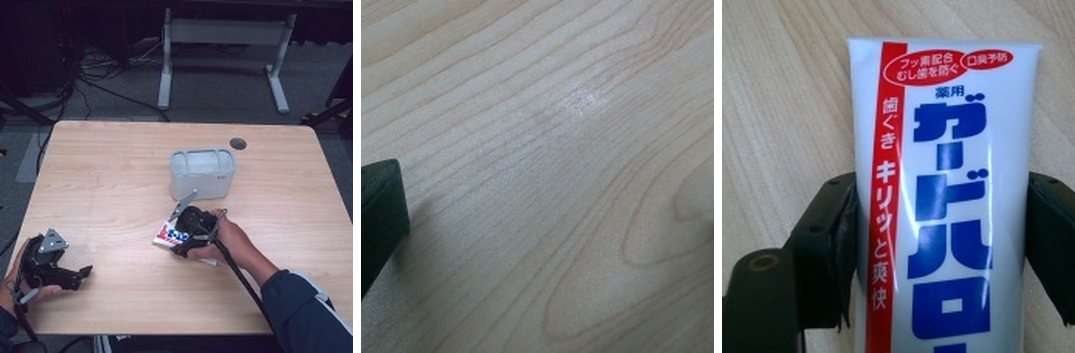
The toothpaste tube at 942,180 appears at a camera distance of 7.9 cm.
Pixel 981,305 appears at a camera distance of 7.4 cm.
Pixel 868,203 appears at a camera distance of 8.3 cm.
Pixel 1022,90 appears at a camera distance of 8.5 cm.
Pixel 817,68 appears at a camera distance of 11.8 cm.
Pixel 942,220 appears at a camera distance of 7.8 cm.
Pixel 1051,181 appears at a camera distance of 8.5 cm.
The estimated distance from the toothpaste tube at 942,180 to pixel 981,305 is 2.9 cm.
